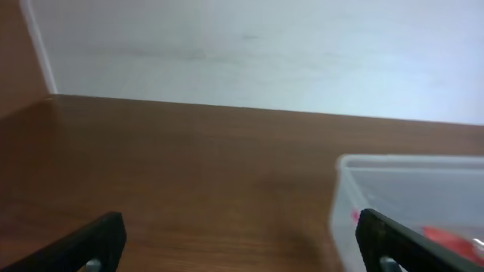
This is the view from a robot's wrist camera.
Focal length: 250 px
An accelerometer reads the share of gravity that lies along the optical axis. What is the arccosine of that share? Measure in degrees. Approx. 61 degrees
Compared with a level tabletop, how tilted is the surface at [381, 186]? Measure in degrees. Approx. 89 degrees
